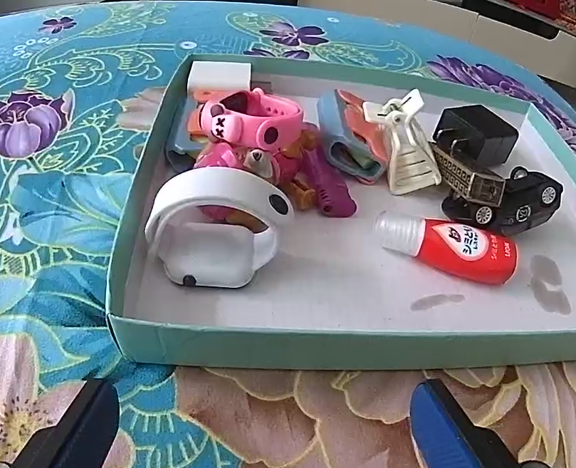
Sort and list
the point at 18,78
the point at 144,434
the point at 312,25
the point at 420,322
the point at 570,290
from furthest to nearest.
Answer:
the point at 312,25 > the point at 18,78 > the point at 570,290 > the point at 420,322 > the point at 144,434

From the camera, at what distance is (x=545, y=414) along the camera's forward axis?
0.16 m

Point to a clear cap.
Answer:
[401, 234]

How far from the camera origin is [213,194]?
0.16 meters

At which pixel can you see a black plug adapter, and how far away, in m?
(474, 132), 0.260 m

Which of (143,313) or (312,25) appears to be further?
(312,25)

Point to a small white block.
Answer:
[221,73]

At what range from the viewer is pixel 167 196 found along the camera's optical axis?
17.0 centimetres

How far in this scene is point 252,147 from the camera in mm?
199

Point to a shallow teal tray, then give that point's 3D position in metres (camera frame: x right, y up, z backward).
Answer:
(378,342), at (0.033, -0.038, -0.150)

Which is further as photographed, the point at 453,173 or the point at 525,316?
the point at 453,173

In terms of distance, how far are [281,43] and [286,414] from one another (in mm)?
340

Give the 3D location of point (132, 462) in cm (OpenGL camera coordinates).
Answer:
(-5.4, -7.9, -13.0)

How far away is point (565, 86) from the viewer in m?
1.64

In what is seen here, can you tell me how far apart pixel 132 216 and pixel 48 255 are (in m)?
0.05

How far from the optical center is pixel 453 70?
1.325 feet

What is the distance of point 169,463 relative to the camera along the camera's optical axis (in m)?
0.13

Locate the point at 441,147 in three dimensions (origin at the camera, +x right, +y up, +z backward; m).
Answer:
(0.092, 0.053, -0.249)

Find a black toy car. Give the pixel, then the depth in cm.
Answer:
(520, 206), 21.2 cm

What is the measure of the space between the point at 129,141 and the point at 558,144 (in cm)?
31.5

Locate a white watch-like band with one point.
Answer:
(214,235)

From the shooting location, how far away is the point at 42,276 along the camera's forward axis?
0.18 meters

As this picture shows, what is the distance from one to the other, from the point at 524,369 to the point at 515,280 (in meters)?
0.06
